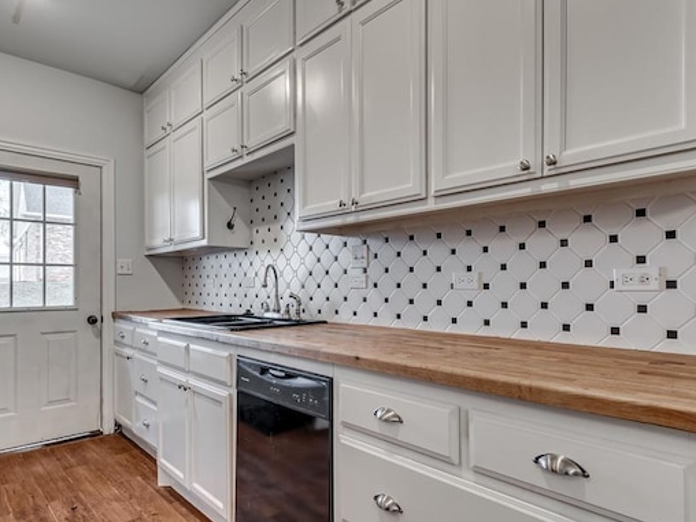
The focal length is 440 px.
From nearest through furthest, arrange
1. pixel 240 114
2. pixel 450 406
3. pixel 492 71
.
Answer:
pixel 450 406, pixel 492 71, pixel 240 114

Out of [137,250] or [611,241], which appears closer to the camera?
[611,241]

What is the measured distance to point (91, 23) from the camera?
8.97 feet

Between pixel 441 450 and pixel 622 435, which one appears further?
pixel 441 450

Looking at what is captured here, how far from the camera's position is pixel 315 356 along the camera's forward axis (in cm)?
142

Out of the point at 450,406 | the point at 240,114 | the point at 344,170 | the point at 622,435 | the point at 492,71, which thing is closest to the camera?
the point at 622,435

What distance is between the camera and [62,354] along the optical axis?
10.6ft

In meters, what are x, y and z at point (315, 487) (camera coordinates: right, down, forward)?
(-0.10, 0.74, 1.40)

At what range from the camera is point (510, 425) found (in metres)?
0.92

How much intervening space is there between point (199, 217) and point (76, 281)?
1183mm

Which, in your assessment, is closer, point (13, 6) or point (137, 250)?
point (13, 6)

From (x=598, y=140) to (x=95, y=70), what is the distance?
3435 millimetres

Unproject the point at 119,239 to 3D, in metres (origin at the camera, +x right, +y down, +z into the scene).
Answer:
(-1.75, -0.16, 3.52)

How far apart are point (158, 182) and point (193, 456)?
6.99 feet

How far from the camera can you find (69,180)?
10.9 feet

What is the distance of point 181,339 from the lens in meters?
2.22

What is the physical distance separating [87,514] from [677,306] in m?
2.64

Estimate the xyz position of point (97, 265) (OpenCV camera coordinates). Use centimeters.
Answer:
(-186, 4, 340)

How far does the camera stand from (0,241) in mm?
3034

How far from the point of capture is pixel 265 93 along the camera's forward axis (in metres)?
2.27

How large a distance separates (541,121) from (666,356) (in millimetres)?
745

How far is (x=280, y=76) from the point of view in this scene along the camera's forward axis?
2175 mm

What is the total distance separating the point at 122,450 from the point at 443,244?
263cm
